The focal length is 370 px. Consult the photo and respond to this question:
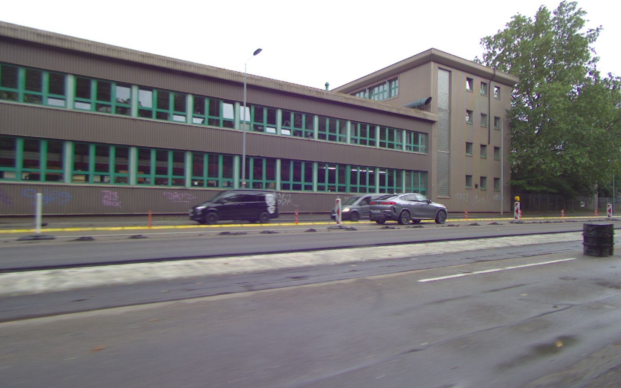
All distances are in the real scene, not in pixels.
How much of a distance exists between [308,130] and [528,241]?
20785 mm

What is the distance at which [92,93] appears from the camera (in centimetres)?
2230

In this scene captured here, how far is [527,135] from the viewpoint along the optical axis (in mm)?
45057

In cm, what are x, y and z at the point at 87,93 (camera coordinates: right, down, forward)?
(-1681, -726, 2693)

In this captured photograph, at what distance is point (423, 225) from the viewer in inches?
691

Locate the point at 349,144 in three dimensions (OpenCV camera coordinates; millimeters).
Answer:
(3547, -4332, 33520)

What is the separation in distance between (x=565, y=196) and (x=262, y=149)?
50.3 metres

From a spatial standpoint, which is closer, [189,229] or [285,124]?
[189,229]

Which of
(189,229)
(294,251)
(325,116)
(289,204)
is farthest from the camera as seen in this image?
(325,116)

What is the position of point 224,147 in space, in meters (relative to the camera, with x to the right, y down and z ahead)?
(-6.39, -3.27, 26.88)

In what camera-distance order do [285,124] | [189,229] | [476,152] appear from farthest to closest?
[476,152] → [285,124] → [189,229]

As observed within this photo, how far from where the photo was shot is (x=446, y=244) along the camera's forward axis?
38.2ft

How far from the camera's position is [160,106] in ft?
98.2

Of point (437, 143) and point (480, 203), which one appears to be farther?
point (480, 203)

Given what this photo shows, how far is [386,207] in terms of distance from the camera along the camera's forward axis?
1888 cm

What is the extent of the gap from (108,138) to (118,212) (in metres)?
4.57

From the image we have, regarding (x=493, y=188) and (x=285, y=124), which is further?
(x=493, y=188)

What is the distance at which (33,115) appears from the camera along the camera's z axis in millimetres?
20534

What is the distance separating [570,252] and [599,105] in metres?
49.7

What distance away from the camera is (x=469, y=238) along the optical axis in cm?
1372

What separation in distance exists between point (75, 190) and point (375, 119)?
83.8 feet

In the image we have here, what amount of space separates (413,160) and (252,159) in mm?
18236

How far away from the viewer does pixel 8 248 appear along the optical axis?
7192 mm
